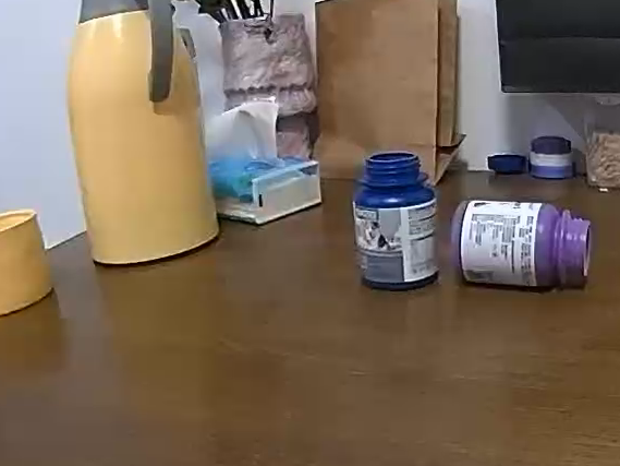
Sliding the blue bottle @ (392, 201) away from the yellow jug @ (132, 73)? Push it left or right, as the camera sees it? Right.
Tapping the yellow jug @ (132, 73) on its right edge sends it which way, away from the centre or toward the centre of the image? Away from the centre.
